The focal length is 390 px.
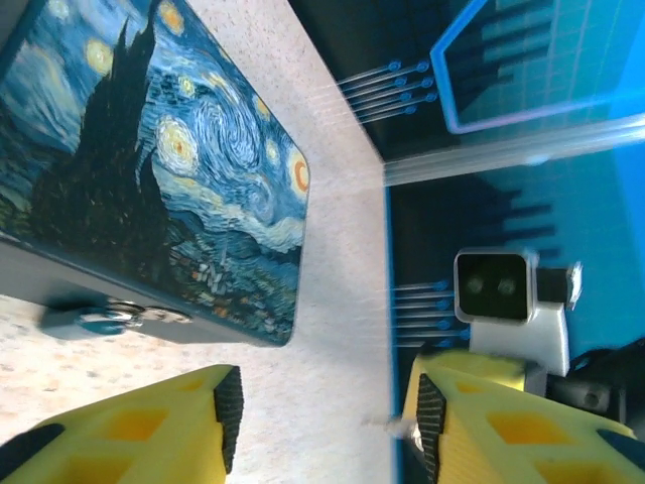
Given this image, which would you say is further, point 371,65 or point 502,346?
point 371,65

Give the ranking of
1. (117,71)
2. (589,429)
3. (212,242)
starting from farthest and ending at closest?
(212,242), (117,71), (589,429)

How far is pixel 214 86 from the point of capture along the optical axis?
182 mm

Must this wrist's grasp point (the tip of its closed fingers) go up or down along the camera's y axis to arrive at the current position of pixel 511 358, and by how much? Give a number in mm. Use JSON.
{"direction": "down", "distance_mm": 26}

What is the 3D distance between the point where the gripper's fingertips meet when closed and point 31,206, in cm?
9.0

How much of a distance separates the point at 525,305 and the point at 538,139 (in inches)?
25.24

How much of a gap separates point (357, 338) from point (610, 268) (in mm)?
455

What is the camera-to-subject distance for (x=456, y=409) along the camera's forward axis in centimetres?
6.7

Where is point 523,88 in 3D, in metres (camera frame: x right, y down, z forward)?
(0.327, -0.249, 0.632)

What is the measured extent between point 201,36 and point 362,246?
0.468m

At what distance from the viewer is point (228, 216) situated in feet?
0.597

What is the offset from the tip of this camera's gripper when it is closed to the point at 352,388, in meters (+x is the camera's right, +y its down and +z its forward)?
(0.037, 0.156, 0.413)

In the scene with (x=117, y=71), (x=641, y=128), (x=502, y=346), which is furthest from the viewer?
(x=641, y=128)

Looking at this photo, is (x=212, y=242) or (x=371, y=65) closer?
(x=212, y=242)

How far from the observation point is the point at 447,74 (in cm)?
60.7

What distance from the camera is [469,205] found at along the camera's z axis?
0.783 metres

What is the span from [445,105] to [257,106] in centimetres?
54.5

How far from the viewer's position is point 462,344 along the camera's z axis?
0.706 meters

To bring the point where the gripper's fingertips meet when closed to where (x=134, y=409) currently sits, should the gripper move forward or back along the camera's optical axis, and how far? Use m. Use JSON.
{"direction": "back", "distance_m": 0.024}

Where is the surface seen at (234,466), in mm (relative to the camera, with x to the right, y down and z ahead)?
(-63, 160, 278)

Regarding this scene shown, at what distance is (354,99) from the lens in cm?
66.2

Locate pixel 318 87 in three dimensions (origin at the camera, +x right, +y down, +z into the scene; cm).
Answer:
(-0.5, -20.7, 52.5)

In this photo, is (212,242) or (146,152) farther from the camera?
(212,242)

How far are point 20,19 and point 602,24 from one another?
25.75 inches

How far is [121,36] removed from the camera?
136mm

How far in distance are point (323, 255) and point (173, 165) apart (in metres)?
0.325

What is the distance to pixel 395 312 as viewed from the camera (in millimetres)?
775
